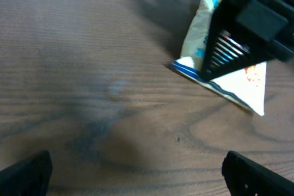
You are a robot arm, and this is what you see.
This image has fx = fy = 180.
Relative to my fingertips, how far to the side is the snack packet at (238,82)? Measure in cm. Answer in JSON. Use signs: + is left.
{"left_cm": -13.4}

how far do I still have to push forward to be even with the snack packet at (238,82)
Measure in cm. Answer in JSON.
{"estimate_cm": 14.4}

